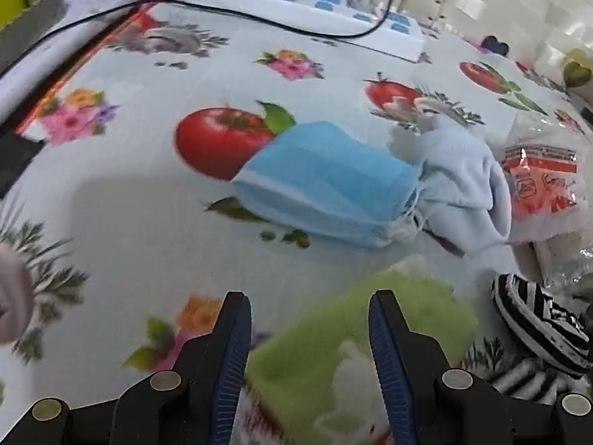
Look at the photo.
**In a horizontally flipped, selfie-style version of this photo, is the black-and-white striped cloth at pixel (550,331) on the left or right? Format: JSON**
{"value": "left"}

**Rotating the picture 90 degrees counterclockwise, which would sit farther right, the power strip or the blue face mask? Format: JSON**
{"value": "the blue face mask"}

